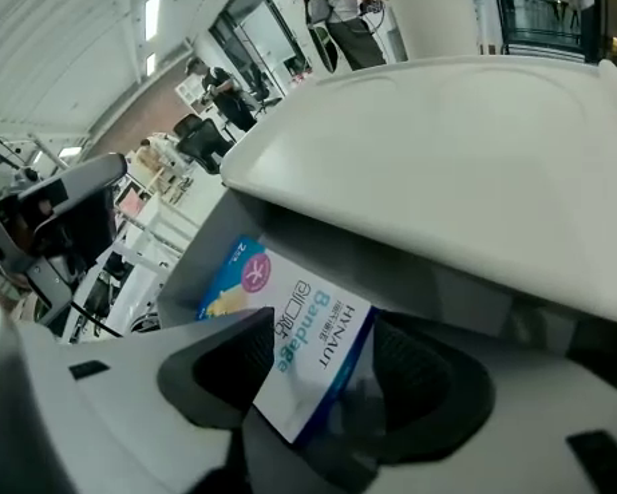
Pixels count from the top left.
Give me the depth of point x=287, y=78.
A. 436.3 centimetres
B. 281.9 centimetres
B
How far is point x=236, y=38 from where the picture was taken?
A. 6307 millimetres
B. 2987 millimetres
B
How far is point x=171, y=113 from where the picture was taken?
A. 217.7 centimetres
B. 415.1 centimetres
B
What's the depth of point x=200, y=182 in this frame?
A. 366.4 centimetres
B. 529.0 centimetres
A
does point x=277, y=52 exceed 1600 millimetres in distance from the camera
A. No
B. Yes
B
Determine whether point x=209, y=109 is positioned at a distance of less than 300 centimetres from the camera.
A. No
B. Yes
A
